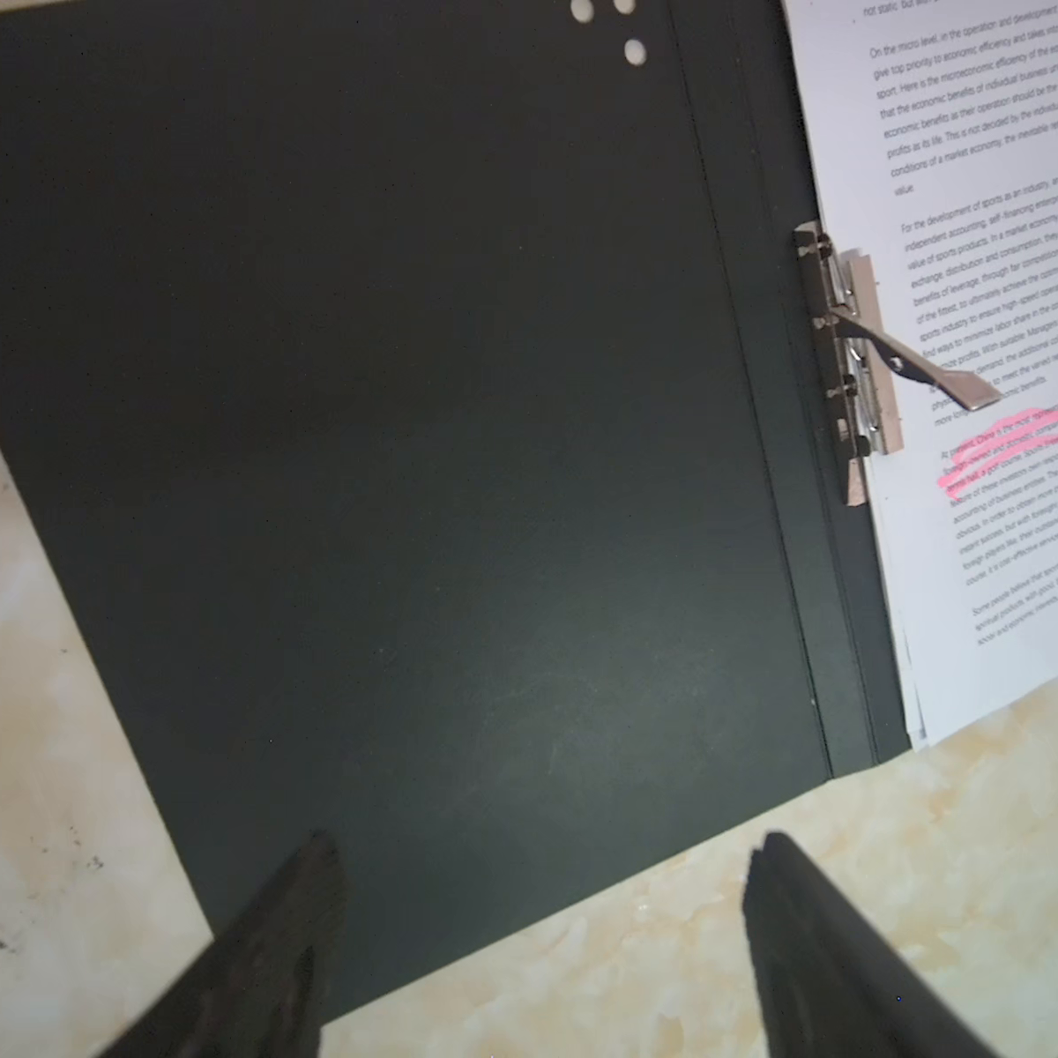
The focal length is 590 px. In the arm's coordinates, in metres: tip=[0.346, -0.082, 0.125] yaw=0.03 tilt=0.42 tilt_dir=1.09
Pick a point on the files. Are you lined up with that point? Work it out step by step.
Files: pixel (1047, 320)
Where the gripper would land: (466, 650)
Offset right in the picture ≈ 0.241 m
Offset up in the picture ≈ 0.116 m
Picture right, in the arm's axes = (cos(yaw), sin(yaw)) = (cos(0.03), sin(0.03)) = (1.000, 0.030)
Picture up, in the arm's axes = (-sin(yaw), cos(yaw)) = (-0.030, 1.000)
Move = offset right * picture right + offset up * picture up = 0.241 * (1.000, 0.030) + 0.116 * (-0.030, 1.000) = (0.238, 0.123) m
Goal = tip + move = (0.346, -0.082) + (0.238, 0.123) = (0.584, 0.041) m
Length of the move = sqrt(0.238^2 + 0.123^2) = 0.268 m
Lined up (within 0.02 m)? 0.268 >= 0.02, so no
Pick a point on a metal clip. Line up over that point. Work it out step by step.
Metal clip: pixel (851, 349)
Where the gripper would land: (466, 650)
Offset right in the picture ≈ 0.143 m
Offset up in the picture ≈ 0.100 m
Picture right, in the arm's axes = (cos(yaw), sin(yaw)) = (cos(0.03), sin(0.03)) = (1.000, 0.030)
Picture up, in the arm's axes = (-sin(yaw), cos(yaw)) = (-0.030, 1.000)
Move = offset right * picture right + offset up * picture up = 0.143 * (1.000, 0.030) + 0.100 * (-0.030, 1.000) = (0.140, 0.104) m
Goal = tip + move = (0.346, -0.082) + (0.140, 0.104) = (0.486, 0.022) m
Length of the move = sqrt(0.140^2 + 0.104^2) = 0.174 m
Lined up already (within 0.02 m)? 0.174 >= 0.02, so no
